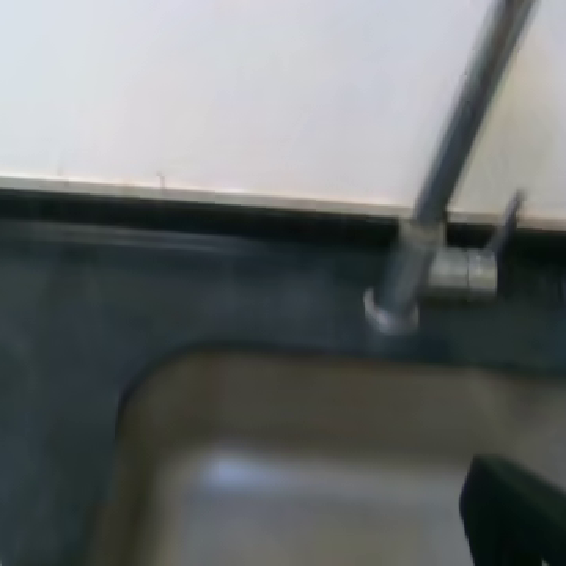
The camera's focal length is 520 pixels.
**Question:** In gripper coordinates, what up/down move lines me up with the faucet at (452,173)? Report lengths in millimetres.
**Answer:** down 32 millimetres

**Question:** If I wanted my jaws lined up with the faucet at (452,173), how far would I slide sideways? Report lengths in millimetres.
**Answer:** right 175 millimetres

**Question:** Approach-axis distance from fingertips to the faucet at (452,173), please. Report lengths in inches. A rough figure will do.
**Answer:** 13 inches

